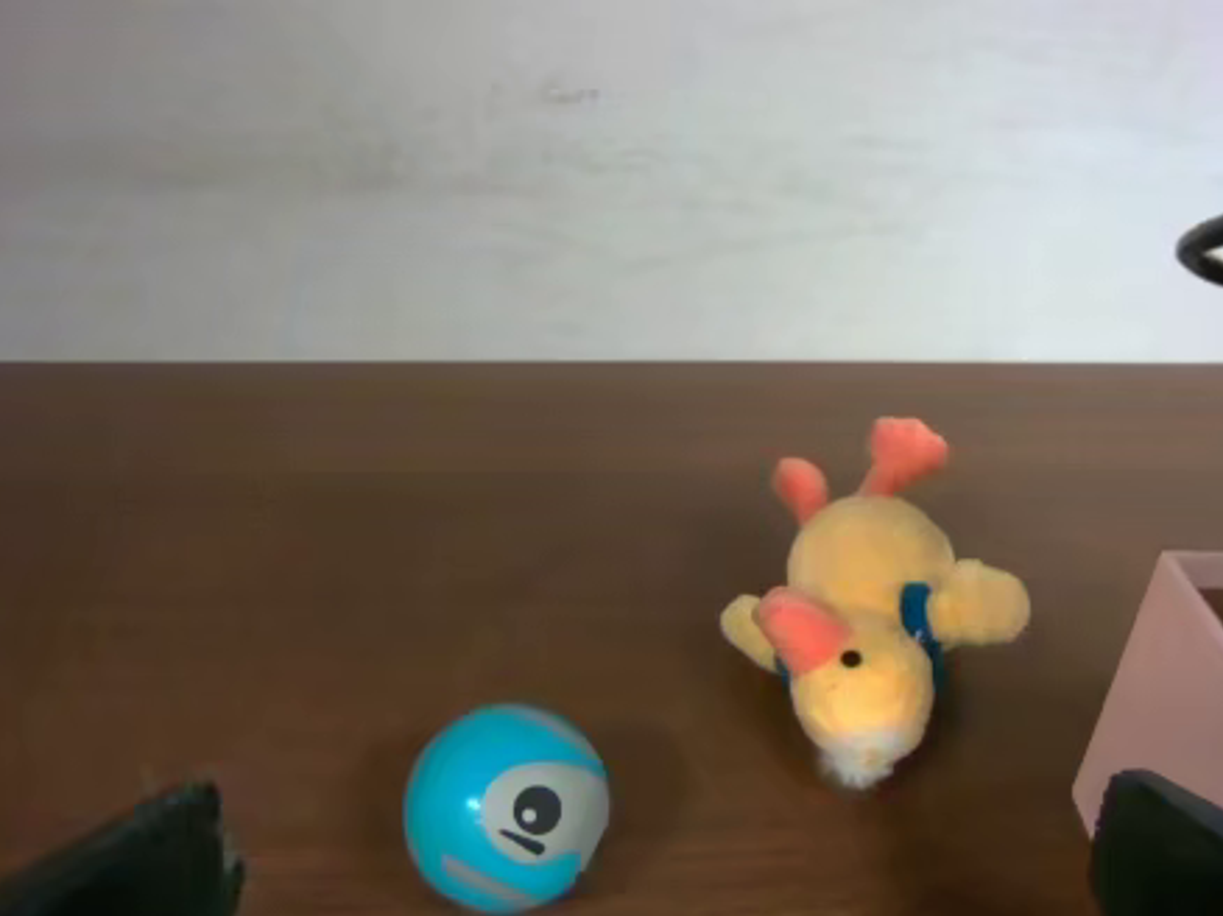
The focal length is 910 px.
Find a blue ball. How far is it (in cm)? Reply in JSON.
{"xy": [506, 797], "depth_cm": 24.0}
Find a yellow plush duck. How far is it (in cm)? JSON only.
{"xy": [878, 604], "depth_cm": 32.6}
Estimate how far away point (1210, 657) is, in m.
0.23
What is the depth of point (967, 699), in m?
0.35
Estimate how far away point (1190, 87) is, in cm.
54.9
